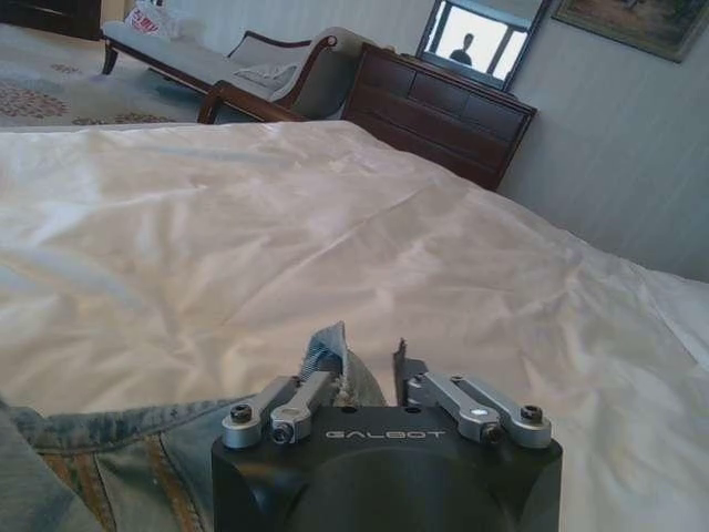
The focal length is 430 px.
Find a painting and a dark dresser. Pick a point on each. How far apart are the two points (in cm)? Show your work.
Painting: at (663, 28), depth: about 249.6 cm
Dark dresser: at (466, 126), depth: about 264.1 cm
Gap across the image: about 122.5 cm
Depth gap = 264.1 - 249.6 = 14.5 cm
Straight-line distance = sqrt(gap across the image^2 + depth gap^2) = sqrt(122.5^2 + 14.5^2) = 123.4 cm
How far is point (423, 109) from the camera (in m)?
2.709
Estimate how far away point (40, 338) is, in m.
0.333
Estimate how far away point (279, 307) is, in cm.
46.6
